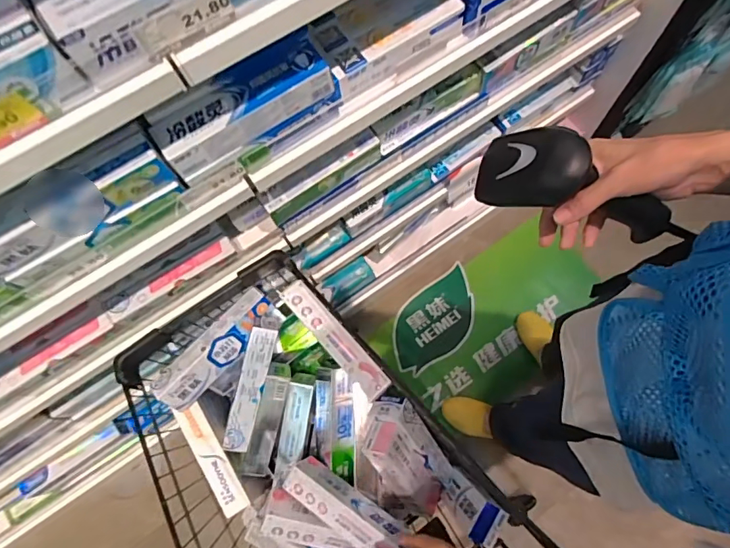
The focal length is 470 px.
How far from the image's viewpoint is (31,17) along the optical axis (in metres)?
0.406

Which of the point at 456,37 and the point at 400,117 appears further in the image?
the point at 400,117

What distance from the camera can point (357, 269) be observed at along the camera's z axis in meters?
1.225

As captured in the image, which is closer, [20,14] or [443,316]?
[20,14]

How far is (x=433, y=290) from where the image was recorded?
1.427 m

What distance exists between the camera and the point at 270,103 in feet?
1.920

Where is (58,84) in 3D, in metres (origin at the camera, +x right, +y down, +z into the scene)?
(-0.257, -0.160, 0.430)

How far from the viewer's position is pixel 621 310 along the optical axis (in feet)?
1.561

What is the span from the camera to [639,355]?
1.453ft

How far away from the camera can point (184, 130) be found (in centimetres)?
58.4

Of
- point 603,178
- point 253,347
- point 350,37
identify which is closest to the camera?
point 603,178

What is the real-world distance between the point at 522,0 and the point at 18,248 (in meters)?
0.737

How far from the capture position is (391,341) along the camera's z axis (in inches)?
54.52

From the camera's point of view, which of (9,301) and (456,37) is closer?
(9,301)

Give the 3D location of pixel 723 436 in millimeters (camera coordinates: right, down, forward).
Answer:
(250, 113, 301)

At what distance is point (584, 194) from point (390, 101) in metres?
0.413

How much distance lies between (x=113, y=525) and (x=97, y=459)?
30.5cm

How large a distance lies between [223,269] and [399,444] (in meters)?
0.416

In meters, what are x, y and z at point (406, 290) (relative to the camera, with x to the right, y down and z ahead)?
(0.132, 0.053, 1.441)

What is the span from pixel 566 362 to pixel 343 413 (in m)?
0.382

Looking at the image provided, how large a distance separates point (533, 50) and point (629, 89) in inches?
16.97

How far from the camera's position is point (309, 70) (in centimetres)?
59.1

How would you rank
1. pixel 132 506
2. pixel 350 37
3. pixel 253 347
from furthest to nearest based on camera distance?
pixel 132 506, pixel 253 347, pixel 350 37
